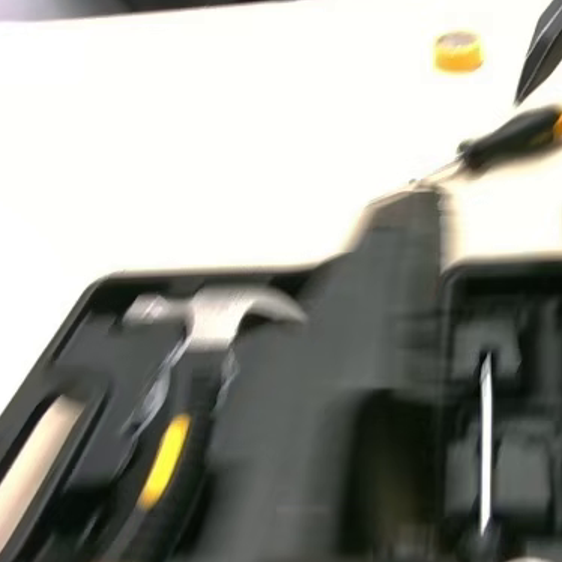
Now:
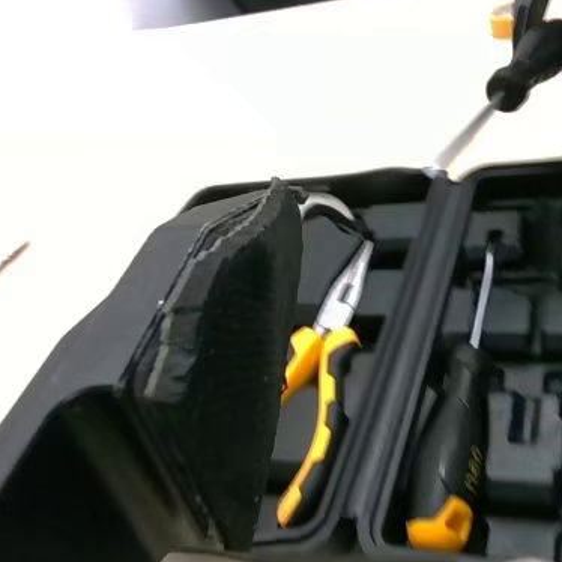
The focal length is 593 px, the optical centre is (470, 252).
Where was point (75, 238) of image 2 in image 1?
out of view
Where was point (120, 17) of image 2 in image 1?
out of view
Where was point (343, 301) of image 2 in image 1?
hidden
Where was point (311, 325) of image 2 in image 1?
hidden
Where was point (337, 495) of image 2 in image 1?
out of view
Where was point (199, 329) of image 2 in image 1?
on the gripper
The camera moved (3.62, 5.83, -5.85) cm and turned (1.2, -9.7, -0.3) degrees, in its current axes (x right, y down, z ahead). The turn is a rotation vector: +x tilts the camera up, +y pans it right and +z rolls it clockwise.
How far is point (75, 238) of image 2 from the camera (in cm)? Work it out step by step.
In image 1: out of view, so can't triangulate
Depth ≈ 46.6 cm
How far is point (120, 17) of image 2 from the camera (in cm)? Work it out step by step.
In image 1: out of view, so can't triangulate
Depth ≈ 79.9 cm
